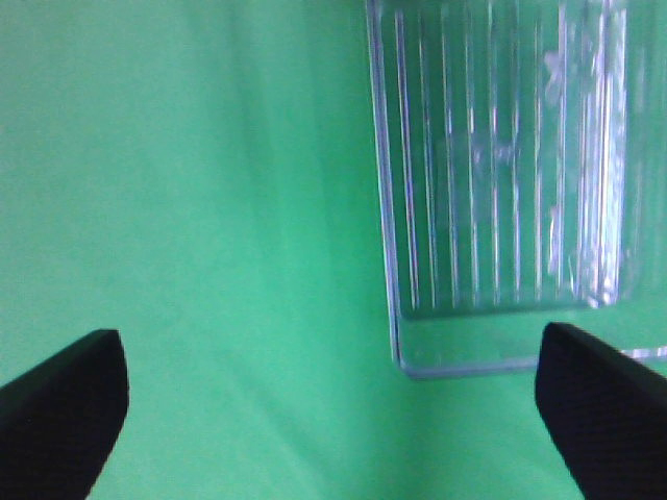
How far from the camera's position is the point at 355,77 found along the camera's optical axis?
10.13 inches

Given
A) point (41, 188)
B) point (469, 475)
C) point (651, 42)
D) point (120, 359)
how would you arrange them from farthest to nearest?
point (469, 475) → point (41, 188) → point (651, 42) → point (120, 359)

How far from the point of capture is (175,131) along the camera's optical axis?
10.40 inches

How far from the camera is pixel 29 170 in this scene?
26.9 centimetres

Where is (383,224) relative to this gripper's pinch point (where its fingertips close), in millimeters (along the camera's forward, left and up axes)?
(154, -28, 33)

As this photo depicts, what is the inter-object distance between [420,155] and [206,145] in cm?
11.0

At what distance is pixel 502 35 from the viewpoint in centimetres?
25.2

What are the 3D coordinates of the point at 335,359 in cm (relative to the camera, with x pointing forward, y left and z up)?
(29.5, -0.2, -7.6)

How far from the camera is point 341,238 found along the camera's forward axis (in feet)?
0.910

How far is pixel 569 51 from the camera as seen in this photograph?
0.831 feet

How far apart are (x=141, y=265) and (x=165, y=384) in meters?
0.073

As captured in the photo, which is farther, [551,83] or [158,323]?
[158,323]

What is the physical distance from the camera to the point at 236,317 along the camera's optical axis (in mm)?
289

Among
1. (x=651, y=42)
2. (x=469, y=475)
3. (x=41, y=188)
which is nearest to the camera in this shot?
(x=651, y=42)

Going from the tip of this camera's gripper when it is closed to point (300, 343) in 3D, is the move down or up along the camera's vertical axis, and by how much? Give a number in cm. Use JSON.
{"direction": "down", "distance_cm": 3.4}

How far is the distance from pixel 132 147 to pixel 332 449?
0.207m

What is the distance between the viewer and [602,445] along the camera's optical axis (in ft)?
0.319

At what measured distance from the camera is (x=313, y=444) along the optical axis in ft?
1.014

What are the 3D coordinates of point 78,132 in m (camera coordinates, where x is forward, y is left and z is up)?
(0.264, 0.129, 0.048)

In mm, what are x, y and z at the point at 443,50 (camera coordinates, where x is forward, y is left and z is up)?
(253, -55, 87)

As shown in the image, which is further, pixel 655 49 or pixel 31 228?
pixel 31 228

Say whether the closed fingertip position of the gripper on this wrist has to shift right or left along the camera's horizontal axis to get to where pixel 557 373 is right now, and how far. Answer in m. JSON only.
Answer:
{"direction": "right", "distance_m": 0.049}

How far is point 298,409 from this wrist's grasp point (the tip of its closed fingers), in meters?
0.198

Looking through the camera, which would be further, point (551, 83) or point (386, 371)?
point (386, 371)

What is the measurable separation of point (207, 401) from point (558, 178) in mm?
230

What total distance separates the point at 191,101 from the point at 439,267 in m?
0.156

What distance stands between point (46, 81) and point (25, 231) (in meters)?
0.080
